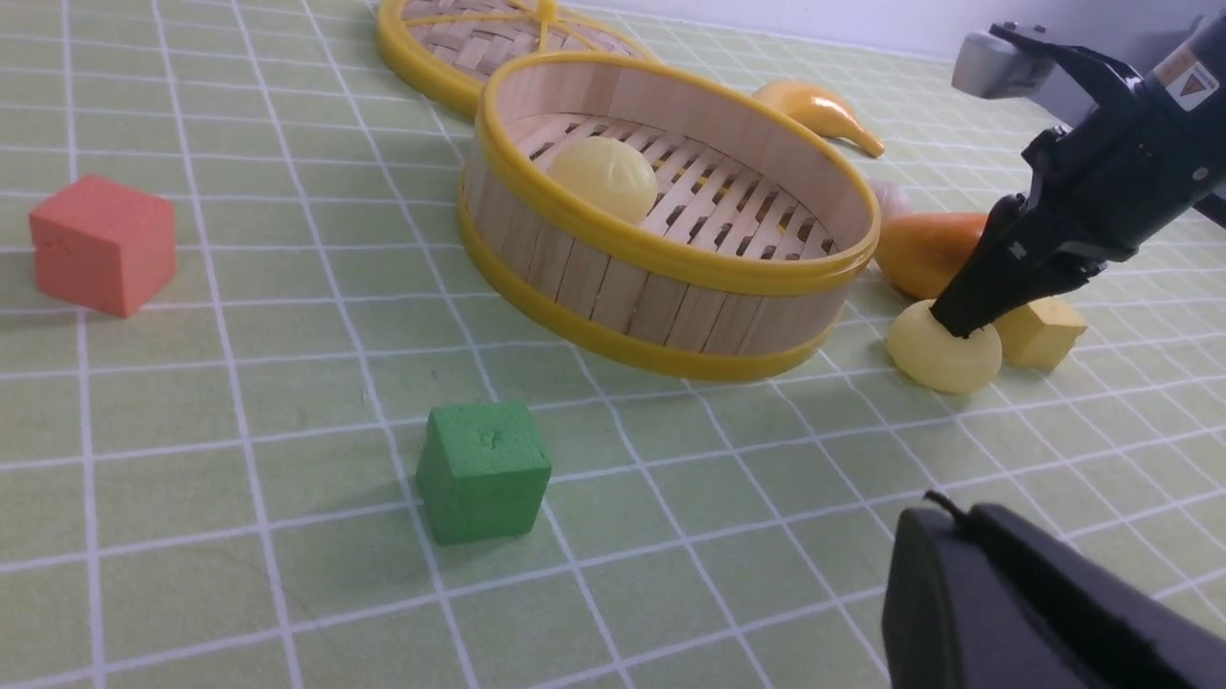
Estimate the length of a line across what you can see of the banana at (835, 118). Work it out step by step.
Physical span ~ 10.7 cm
Edge pixels: (770, 81), (884, 147)
Span in pixels = sqrt((884 - 770)**2 + (147 - 81)**2) = 132 px
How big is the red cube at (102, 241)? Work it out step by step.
Physical span ~ 4.7 cm
Edge pixels: (83, 305), (120, 184)
Span in pixels = sqrt((120 - 83)**2 + (305 - 184)**2) = 127 px
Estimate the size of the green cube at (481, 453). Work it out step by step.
Physical span ~ 4.6 cm
Edge pixels: (476, 405), (491, 538)
Span in pixels = sqrt((491 - 476)**2 + (538 - 405)**2) = 134 px
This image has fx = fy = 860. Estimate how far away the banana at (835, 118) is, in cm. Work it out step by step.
Depth = focal length * physical span / span in pixels = 860 * 10.7 / 132 = 69.7 cm
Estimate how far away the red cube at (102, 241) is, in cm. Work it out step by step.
Depth = focal length * physical span / span in pixels = 860 * 4.7 / 127 = 31.8 cm
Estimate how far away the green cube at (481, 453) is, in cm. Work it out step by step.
Depth = focal length * physical span / span in pixels = 860 * 4.6 / 134 = 29.5 cm
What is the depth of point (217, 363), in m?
0.323
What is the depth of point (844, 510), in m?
0.361
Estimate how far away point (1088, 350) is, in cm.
54.8
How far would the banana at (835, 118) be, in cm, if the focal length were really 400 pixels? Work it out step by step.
Depth = focal length * physical span / span in pixels = 400 * 10.7 / 132 = 32.4 cm
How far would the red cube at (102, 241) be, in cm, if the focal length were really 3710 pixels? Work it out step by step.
Depth = focal length * physical span / span in pixels = 3710 * 4.7 / 127 = 137.3 cm
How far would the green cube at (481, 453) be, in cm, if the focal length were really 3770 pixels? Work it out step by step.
Depth = focal length * physical span / span in pixels = 3770 * 4.6 / 134 = 129.4 cm
